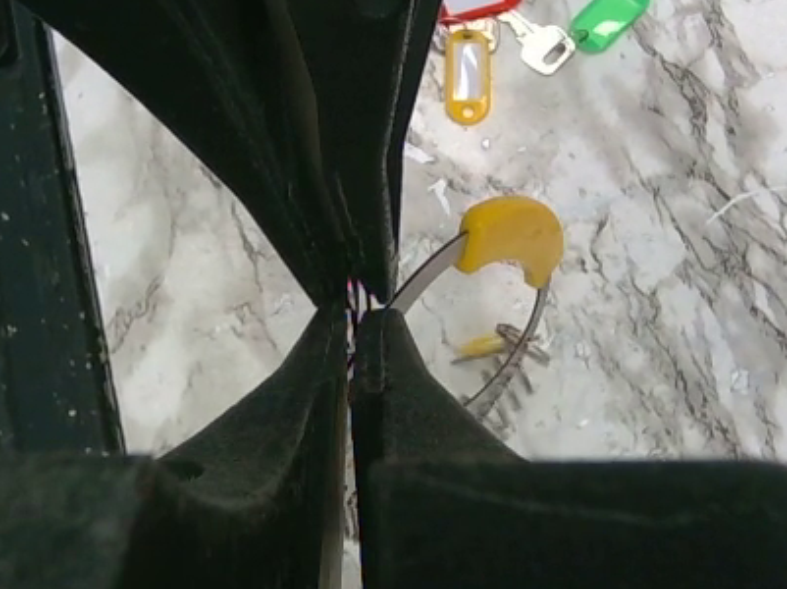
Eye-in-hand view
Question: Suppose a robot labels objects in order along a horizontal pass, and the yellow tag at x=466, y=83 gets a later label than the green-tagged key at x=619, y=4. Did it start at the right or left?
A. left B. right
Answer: B

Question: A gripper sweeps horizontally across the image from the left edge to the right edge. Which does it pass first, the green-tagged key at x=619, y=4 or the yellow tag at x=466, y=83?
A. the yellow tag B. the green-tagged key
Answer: A

